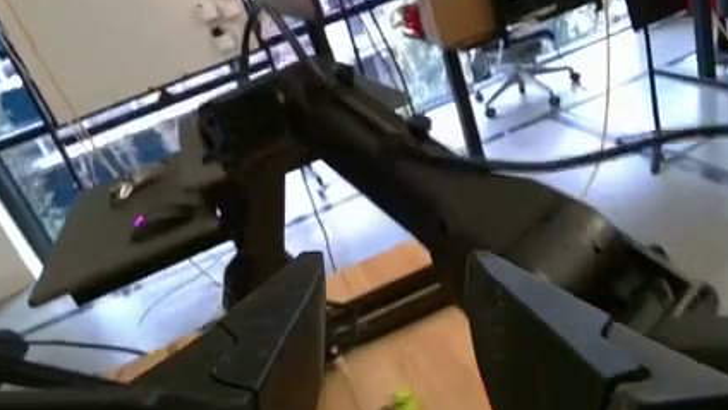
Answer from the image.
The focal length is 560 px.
Pixel (634,220) lies at roughly seven feet from the camera.
The range from the camera to pixel (606,103) is eleven feet.
The camera is separated from pixel (545,134) by ten feet.
Of pixel (493,103) and pixel (213,349), the camera is farther from pixel (493,103).
Pixel (545,33) is at a depth of twelve feet.
